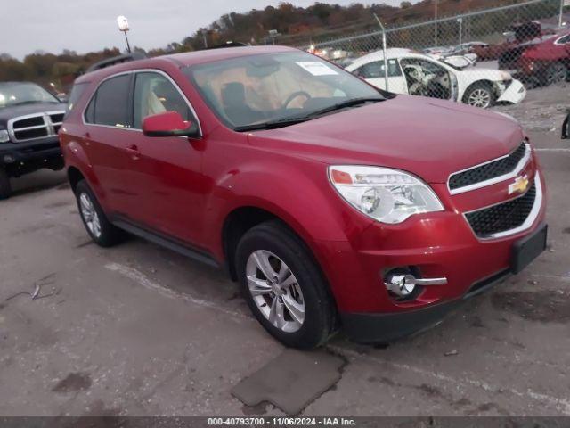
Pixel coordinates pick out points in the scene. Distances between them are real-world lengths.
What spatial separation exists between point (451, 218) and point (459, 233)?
0.08m

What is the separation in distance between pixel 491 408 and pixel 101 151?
3667 mm

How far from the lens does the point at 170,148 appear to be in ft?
11.4

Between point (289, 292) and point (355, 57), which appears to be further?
point (355, 57)

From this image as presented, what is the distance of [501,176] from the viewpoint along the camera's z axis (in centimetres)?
263

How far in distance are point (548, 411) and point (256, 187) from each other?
1798 mm

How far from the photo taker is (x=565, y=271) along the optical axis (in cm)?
347

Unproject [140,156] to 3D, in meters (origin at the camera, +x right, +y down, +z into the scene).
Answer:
(-1.11, -0.44, 3.83)

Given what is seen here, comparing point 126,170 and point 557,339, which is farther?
point 126,170

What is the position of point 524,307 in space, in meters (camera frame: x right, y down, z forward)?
(1.50, 0.58, 3.12)

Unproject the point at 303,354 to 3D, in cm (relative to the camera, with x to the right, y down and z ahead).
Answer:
(11, 84, 297)

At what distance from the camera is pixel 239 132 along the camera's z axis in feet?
10.1

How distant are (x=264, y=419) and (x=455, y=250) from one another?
1.27 meters

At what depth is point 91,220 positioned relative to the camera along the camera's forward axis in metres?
5.34

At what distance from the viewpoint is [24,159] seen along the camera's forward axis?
26.6 feet

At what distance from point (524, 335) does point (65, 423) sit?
2.59 metres

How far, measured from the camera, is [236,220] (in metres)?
3.13

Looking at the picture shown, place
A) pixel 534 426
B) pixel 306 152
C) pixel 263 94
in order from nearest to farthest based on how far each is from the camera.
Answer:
1. pixel 534 426
2. pixel 306 152
3. pixel 263 94

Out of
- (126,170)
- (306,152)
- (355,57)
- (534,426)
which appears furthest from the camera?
(355,57)

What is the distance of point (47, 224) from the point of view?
649 centimetres

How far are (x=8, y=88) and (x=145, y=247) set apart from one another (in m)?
6.45

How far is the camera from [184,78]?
347cm

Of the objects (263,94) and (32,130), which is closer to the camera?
(263,94)
